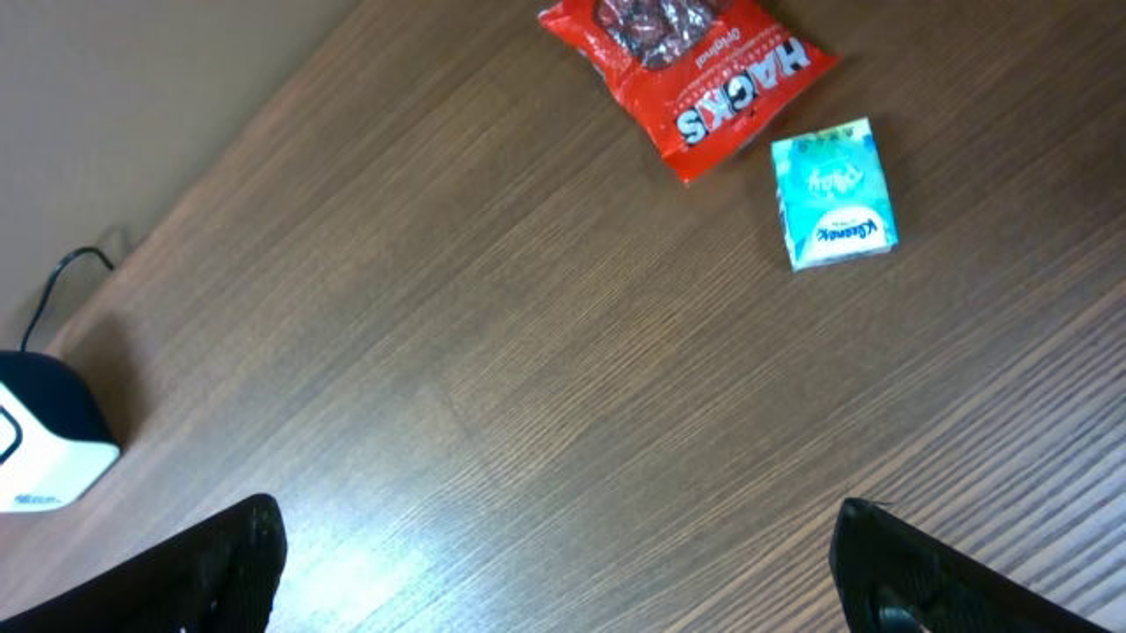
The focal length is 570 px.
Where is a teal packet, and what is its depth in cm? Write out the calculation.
Position in the image: (836, 190)
Edges: (819, 131), (846, 258)
Apparent span = √((846 − 819)² + (258 − 131)²) = 130 px
True span ≈ 7.4 cm
Depth = focal length × true span ÷ apparent span = 570 × 7.4 ÷ 130 = 32.4 cm
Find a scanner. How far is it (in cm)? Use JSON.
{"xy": [43, 438], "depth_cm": 43.3}
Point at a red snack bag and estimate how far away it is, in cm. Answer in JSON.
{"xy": [685, 71], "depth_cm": 35.0}
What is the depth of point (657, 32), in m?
0.356
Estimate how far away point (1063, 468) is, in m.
0.291
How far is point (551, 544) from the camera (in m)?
0.364
